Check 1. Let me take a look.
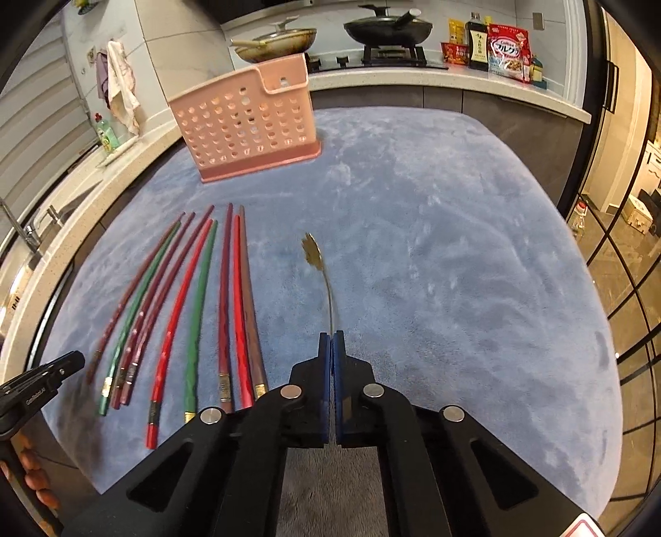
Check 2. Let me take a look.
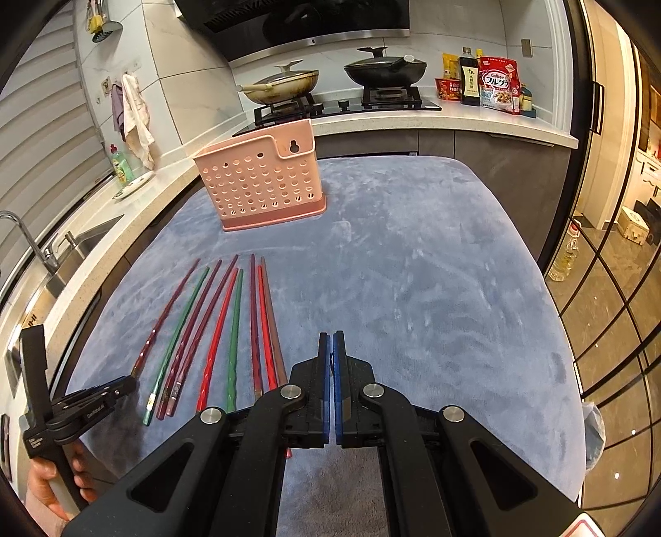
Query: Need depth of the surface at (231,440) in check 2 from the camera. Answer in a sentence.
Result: The picture puts the surface at (231,440) in check 2 at a depth of 0.062 m.
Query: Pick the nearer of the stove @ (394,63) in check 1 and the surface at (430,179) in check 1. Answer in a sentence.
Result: Comparing the stove @ (394,63) in check 1 and the surface at (430,179) in check 1, the smaller distance from the camera belongs to the surface at (430,179) in check 1.
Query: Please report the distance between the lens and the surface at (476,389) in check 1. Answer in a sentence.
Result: The z-distance from the camera to the surface at (476,389) in check 1 is 0.128 m.
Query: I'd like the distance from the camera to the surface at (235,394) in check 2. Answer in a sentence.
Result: The distance between the lens and the surface at (235,394) in check 2 is 0.213 m.
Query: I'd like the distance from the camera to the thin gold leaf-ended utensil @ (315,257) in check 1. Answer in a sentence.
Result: The camera is separated from the thin gold leaf-ended utensil @ (315,257) in check 1 by 0.207 m.
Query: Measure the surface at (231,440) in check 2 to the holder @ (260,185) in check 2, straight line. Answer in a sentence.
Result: The straight-line distance between the surface at (231,440) in check 2 and the holder @ (260,185) in check 2 is 0.358 m.
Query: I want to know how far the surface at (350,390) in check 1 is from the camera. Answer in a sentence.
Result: The surface at (350,390) in check 1 is at a depth of 0.083 m.
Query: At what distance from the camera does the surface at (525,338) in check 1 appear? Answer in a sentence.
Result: Measured from the camera, the surface at (525,338) in check 1 is 0.138 m away.
